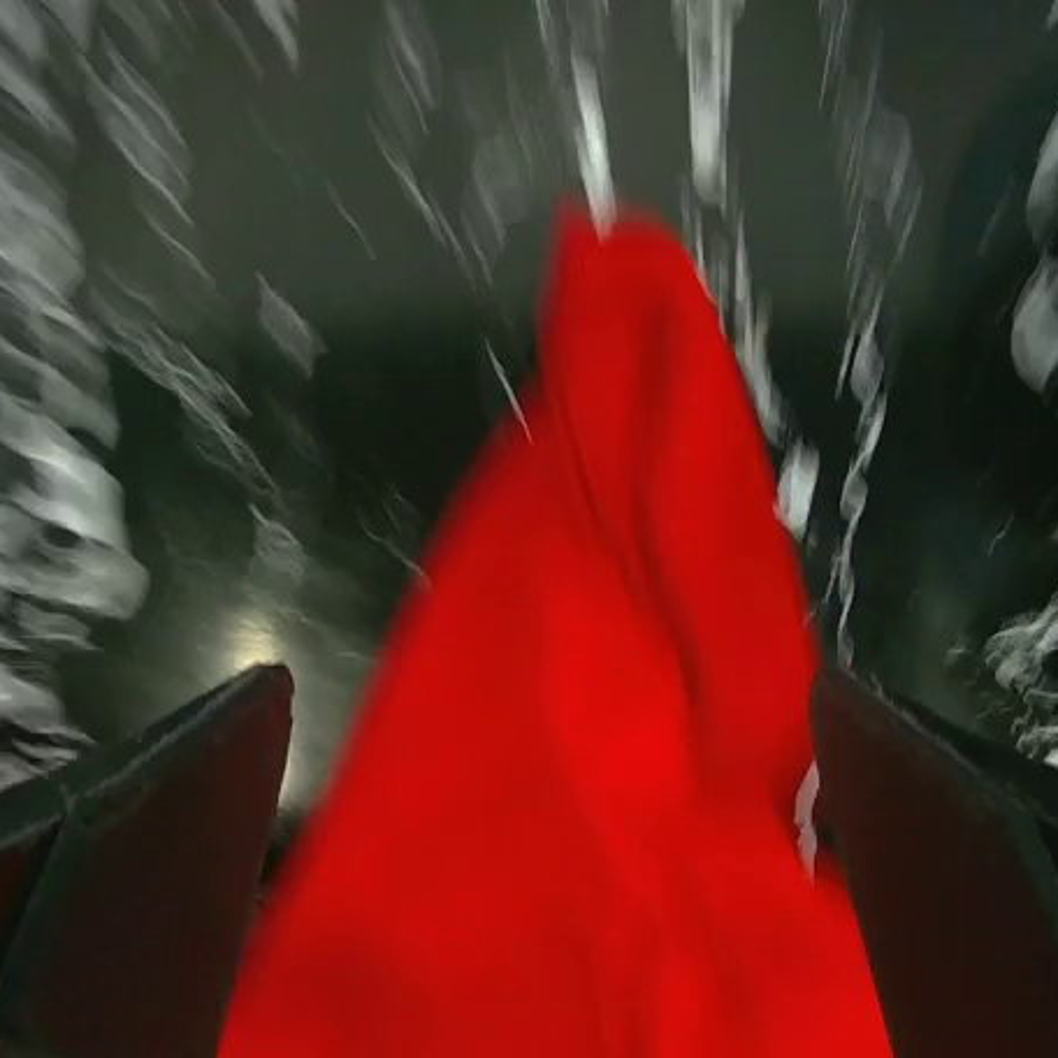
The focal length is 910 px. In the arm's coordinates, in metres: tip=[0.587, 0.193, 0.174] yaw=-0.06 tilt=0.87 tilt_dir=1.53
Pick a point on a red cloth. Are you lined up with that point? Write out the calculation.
Red cloth: at (546, 906)
Spot straight below the gripper: (565, 629)
Error right in the picture ≈ -0.008 m
Error up in the picture ≈ -0.090 m
Picture right, in the arm's axes = (cos(yaw), sin(yaw)) = (cos(-0.06), sin(-0.06)) = (0.998, -0.060)
Picture up, in the arm's axes = (-sin(yaw), cos(yaw)) = (0.060, 0.998)
Move = error right · picture right + error up · picture up = -0.008 · (0.998, -0.060) + (-0.090) · (0.060, 0.998) = (-0.013, -0.089) m
New position = tip + move = (0.587, 0.193) + (-0.013, -0.089) = (0.574, 0.104) m
Length of the move = √((-0.013)² + (-0.089)²) = 0.090 m
Lined up (within 0.02 m)? 0.090 ≥ 0.02, so no
